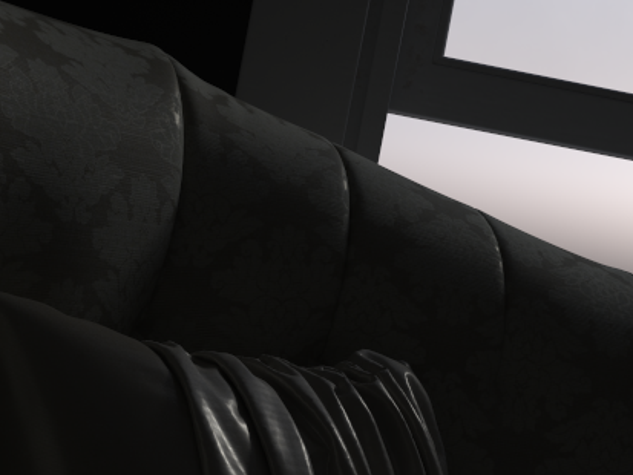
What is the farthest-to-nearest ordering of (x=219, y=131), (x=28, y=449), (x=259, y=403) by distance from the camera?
(x=219, y=131) → (x=259, y=403) → (x=28, y=449)

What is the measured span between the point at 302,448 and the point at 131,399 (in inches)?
6.5

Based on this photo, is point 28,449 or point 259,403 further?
point 259,403

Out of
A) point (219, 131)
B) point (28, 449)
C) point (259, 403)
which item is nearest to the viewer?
point (28, 449)

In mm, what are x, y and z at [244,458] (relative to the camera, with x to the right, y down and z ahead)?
(-64, 196, 1201)

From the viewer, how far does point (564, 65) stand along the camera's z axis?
2.25 m

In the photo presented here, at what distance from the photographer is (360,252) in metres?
1.57

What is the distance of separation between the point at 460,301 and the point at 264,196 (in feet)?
0.85

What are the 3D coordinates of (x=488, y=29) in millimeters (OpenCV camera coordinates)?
(284, -343, 2247)

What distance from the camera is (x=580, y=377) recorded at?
5.17ft

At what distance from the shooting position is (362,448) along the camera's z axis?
1.33 meters

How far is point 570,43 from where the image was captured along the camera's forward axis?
7.38ft

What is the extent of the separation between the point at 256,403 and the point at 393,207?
44 centimetres

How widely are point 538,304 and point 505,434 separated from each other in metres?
0.17

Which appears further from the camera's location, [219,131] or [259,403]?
[219,131]

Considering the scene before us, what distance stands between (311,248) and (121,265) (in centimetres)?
24

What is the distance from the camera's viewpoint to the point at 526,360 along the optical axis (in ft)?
5.18

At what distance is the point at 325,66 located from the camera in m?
2.13

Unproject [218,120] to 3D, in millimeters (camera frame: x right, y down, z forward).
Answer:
(-112, -134, 1565)

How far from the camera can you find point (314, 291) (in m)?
1.53

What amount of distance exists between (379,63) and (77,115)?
2.87 ft

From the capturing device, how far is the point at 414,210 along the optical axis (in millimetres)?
1641
